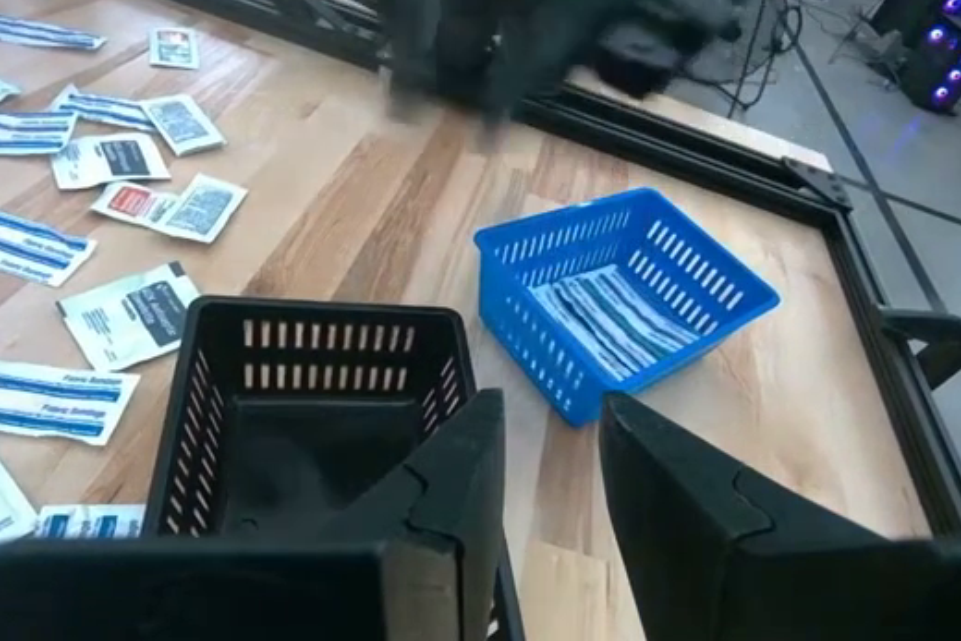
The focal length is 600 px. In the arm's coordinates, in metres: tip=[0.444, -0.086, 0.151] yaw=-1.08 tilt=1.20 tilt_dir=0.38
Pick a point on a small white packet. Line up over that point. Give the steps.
Small white packet: at (122, 318)
Spot straight below the gripper: below the image
Offset right in the image ≈ -0.152 m
Offset up in the image ≈ 0.139 m
Image right, in the arm's axes = (cos(yaw), sin(yaw)) = (cos(-1.08), sin(-1.08)) = (0.471, -0.882)
Image up, in the arm's axes = (-sin(yaw), cos(yaw)) = (0.882, 0.471)
Move = offset right * image right + offset up * image up = -0.152 * (0.471, -0.882) + 0.139 * (0.882, 0.471) = (0.051, 0.200) m
Goal = tip + move = (0.444, -0.086) + (0.051, 0.200) = (0.495, 0.114) m
Length of the move = sqrt(0.051^2 + 0.200^2) = 0.206 m
Lined up before the move (within 0.02 m)? 0.206 >= 0.02, so no
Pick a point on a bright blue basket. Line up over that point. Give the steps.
Bright blue basket: at (629, 231)
Spot straight below the gripper: below the image
Offset right in the image ≈ 0.119 m
Offset up in the image ≈ 0.270 m
Image right, in the arm's axes = (cos(yaw), sin(yaw)) = (cos(-1.08), sin(-1.08)) = (0.471, -0.882)
Image up, in the arm's axes = (-sin(yaw), cos(yaw)) = (0.882, 0.471)
Move = offset right * image right + offset up * image up = 0.119 * (0.471, -0.882) + 0.270 * (0.882, 0.471) = (0.294, 0.022) m
Goal = tip + move = (0.444, -0.086) + (0.294, 0.022) = (0.738, -0.064) m
Length of the move = sqrt(0.294^2 + 0.022^2) = 0.295 m
Lined up before the move (within 0.02 m)? 0.295 >= 0.02, so no
